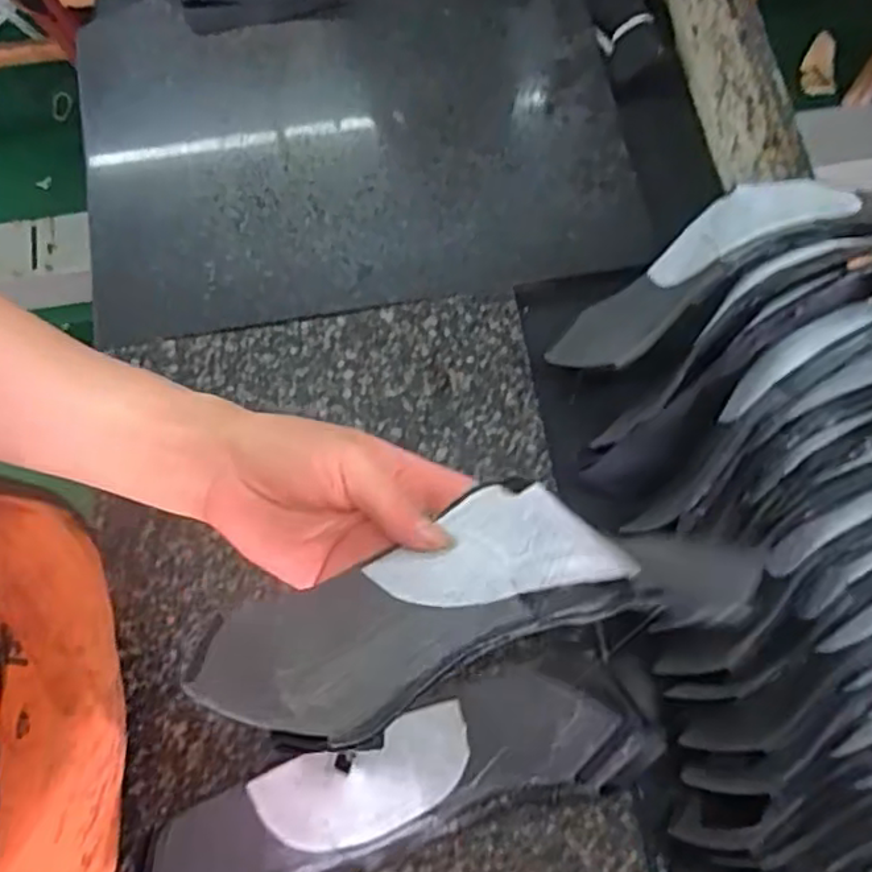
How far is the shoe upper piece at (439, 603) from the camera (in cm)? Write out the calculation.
Opposite edges: (212, 712), (730, 548)
Real size ~ 23.1 cm
Size in the image = sqrt((730 - 212)**2 + (712 - 548)**2) = 543 px
Focal length ~ 790 px
Depth = focal length * real size / size in the image = 790 * 23.1 / 543 = 33.6 cm
